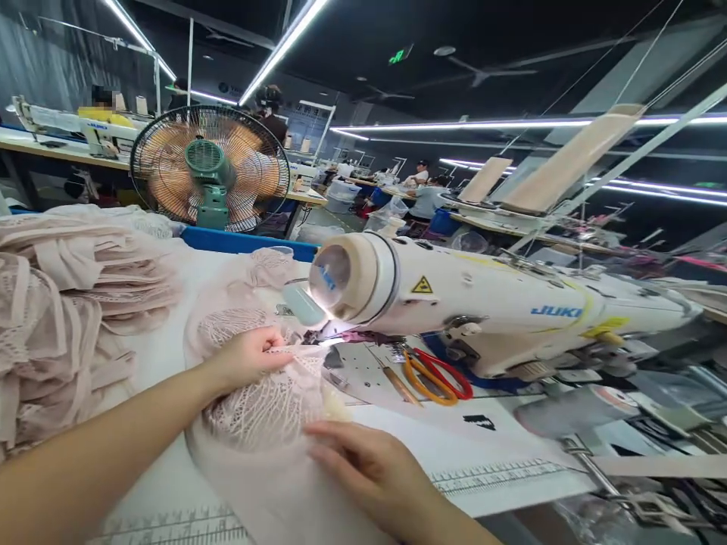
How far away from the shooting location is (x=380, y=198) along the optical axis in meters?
4.537

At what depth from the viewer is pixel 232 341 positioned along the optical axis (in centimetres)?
22.6

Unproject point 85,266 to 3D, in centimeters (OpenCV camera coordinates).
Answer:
(-29.1, -0.8, 17.4)

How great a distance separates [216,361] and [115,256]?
0.220m

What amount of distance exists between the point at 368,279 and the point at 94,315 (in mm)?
289

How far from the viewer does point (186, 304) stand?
0.307m

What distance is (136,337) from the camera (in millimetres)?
227

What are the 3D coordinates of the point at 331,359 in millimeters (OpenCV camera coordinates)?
(-48, 173, 364)

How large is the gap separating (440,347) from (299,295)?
37.0 centimetres

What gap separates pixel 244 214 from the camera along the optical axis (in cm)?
77.6

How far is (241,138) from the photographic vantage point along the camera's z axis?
27.52 inches

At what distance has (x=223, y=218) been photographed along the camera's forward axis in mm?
620

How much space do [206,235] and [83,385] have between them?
0.558 m

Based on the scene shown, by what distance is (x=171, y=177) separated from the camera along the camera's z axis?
0.596 metres

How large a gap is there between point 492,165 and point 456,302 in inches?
18.87

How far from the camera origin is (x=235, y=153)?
69.0cm

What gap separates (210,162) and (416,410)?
755 mm

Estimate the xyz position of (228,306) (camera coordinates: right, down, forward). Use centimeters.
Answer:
(-21.3, 7.5, 34.6)
